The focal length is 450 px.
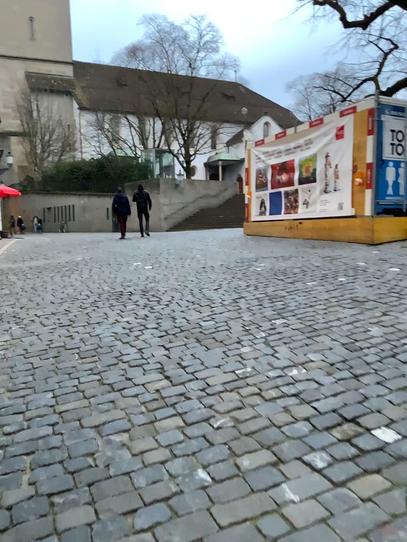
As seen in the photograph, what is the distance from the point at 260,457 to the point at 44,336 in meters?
2.66

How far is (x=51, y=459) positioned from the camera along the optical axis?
2.20 m

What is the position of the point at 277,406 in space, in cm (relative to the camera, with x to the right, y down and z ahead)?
(44, 83, 264)

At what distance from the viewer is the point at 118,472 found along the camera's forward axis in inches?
82.1

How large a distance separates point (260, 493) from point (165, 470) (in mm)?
454

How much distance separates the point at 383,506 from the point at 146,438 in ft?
3.81

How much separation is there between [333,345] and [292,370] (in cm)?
60

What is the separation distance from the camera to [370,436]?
7.52ft

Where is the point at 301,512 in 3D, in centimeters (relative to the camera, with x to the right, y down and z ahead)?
(39, 98, 179)

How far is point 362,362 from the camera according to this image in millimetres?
3203

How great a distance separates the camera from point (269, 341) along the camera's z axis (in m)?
3.73

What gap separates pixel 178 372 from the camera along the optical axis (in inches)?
126

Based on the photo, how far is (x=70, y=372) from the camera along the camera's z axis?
3271 mm

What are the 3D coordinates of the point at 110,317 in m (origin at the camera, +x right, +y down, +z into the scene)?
(-0.96, 0.55, 4.67)

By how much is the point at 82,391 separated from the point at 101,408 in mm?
304

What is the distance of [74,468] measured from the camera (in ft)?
6.99

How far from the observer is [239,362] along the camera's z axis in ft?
10.9
